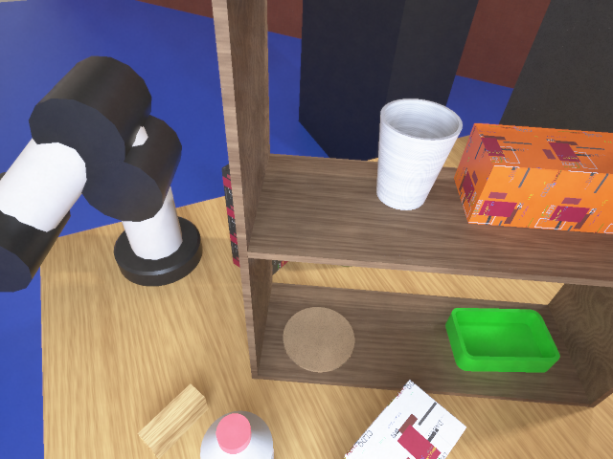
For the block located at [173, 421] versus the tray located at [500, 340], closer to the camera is the block.
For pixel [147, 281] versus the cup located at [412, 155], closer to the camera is the cup located at [412, 155].
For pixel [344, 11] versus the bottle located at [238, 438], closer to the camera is the bottle located at [238, 438].
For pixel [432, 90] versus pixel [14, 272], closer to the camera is pixel [14, 272].
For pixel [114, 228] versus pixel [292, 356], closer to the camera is pixel [292, 356].
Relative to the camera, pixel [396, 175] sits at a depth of fifteen inches.
